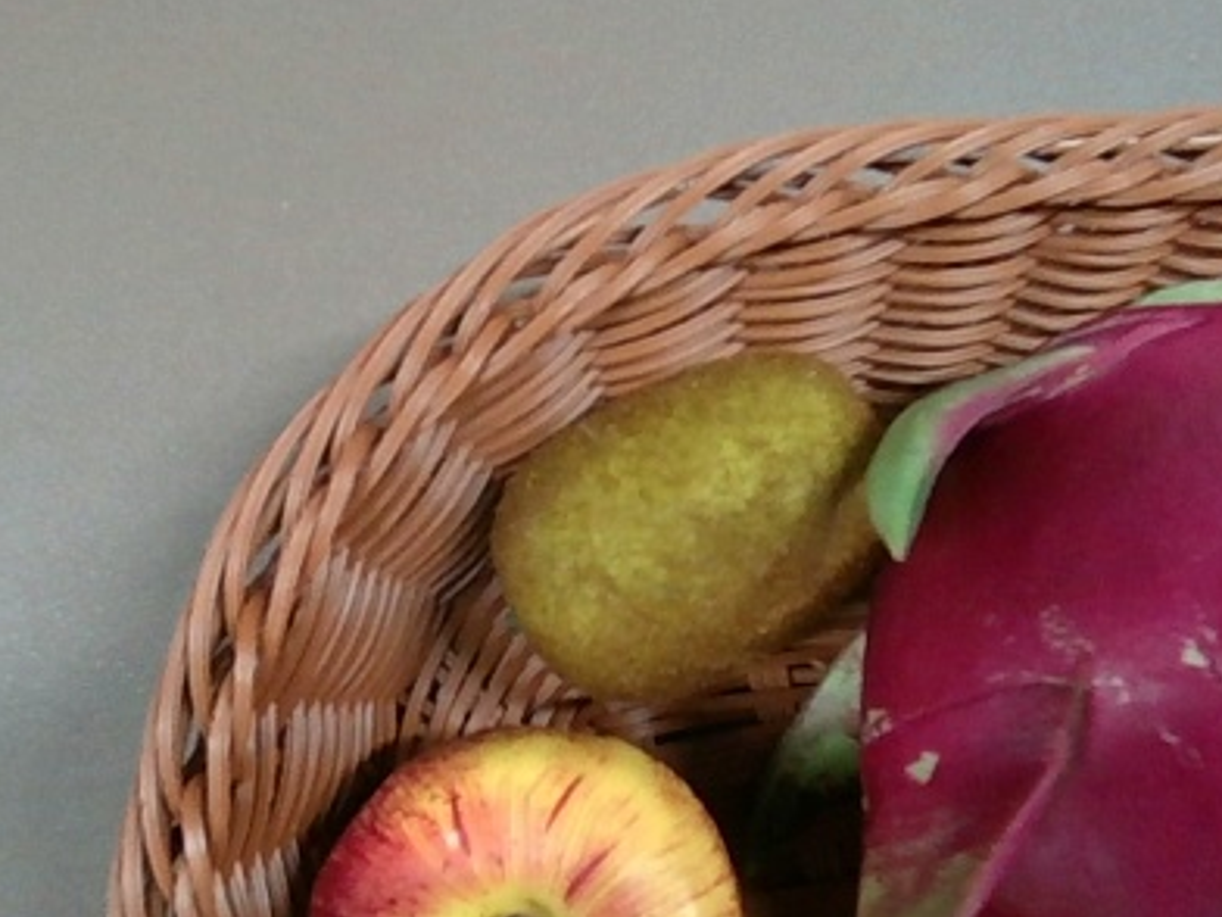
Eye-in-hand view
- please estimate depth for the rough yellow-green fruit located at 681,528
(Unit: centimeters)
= 18.0
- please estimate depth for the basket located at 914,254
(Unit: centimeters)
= 19.4
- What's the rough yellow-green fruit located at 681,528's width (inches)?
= 2.5
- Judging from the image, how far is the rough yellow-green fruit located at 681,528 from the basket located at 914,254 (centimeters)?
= 6.1
